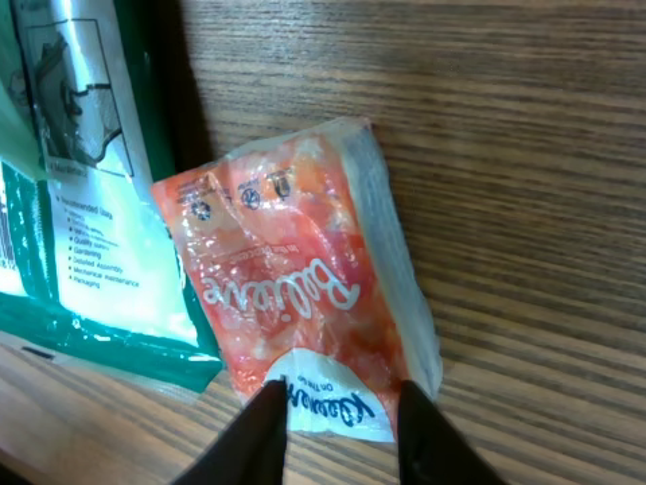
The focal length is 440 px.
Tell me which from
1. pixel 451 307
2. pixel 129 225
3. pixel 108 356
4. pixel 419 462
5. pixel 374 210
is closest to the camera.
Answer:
pixel 419 462

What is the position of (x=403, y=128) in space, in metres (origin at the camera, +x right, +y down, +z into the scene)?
(0.018, -0.026, 0.099)

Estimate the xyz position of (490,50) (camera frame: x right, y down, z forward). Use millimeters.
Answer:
(34, -39, 86)

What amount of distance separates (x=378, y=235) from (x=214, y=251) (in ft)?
0.13

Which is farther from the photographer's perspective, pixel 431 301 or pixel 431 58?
pixel 431 301

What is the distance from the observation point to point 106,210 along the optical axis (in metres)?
0.14

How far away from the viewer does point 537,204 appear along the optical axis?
9.1 cm

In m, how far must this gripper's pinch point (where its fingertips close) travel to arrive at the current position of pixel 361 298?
0.02

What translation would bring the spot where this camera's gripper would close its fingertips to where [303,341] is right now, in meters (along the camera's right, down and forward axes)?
(-0.009, -0.012, 0.005)

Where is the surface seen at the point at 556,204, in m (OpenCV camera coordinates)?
(0.049, -0.008, 0.090)

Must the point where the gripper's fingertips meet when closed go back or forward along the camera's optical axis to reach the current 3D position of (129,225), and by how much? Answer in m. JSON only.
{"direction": "forward", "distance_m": 0.038}

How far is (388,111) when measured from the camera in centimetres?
10.0

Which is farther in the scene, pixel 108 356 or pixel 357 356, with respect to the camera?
pixel 108 356

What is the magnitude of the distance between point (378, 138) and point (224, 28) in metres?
0.05

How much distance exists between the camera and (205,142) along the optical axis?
5.02 inches

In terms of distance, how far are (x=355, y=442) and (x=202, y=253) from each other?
0.277 ft

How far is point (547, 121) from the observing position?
8.5 centimetres

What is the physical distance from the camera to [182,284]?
136mm

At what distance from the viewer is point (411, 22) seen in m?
0.09

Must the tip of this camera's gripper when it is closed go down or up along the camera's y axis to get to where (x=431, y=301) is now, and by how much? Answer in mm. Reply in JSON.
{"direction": "up", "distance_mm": 20}

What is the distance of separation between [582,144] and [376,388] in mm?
66

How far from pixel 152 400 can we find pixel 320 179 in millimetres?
155

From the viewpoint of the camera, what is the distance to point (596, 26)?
7.6 cm

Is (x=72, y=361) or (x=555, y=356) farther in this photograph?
(x=72, y=361)

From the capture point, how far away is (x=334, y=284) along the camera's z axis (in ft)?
0.29

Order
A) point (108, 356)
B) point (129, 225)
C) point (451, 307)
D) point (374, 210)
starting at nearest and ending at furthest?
point (374, 210) → point (451, 307) → point (129, 225) → point (108, 356)

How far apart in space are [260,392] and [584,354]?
7.4 centimetres
